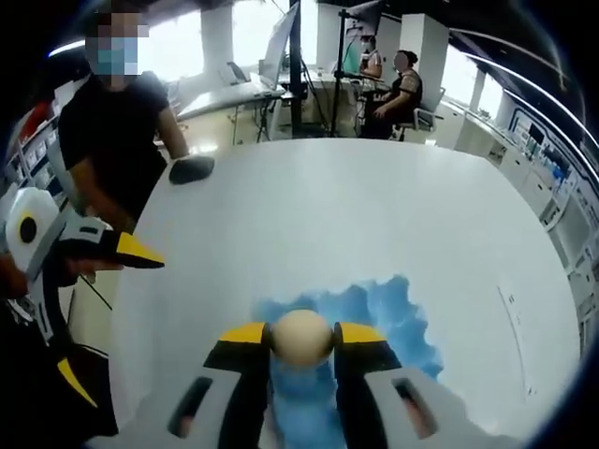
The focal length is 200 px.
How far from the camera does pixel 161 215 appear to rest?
0.27 metres

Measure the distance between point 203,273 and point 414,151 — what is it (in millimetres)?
563

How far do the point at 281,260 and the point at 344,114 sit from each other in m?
1.90

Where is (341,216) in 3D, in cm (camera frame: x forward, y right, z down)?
(27.4, 5.5, -2.1)

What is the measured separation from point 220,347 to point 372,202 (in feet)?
0.94

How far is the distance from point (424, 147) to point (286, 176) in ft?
1.51

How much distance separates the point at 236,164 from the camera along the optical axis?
1.199 feet

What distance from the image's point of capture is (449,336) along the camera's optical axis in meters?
0.16

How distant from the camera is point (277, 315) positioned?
0.524ft

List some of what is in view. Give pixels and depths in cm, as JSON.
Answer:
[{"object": "dark computer mouse", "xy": [191, 169], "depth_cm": 32.1}, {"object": "blue egg tray", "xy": [374, 323], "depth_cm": 14.6}, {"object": "tan egg", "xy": [301, 337], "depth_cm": 9.9}, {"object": "white round table", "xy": [356, 215], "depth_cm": 27.7}]

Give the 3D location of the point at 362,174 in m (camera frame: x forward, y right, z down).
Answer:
(0.349, 0.114, -0.107)

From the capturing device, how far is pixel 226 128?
2.35 metres

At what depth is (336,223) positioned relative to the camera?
265mm

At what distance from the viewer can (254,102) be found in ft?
1.27

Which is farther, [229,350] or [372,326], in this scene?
[372,326]

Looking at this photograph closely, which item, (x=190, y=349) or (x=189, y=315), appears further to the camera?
(x=189, y=315)

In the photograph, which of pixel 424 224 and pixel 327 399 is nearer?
pixel 327 399

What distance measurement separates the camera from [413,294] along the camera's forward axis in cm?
19.7
